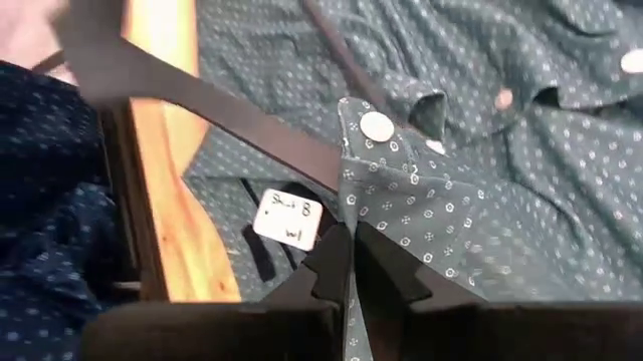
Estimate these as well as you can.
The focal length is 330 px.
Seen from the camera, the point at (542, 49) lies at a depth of 19.7 cm.
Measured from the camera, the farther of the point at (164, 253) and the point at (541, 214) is the point at (164, 253).
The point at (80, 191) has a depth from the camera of 27.0 cm.
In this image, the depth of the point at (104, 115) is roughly 30.9 cm.
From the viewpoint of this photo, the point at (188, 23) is 29.2 cm away.
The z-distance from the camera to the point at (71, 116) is 31.1 cm.
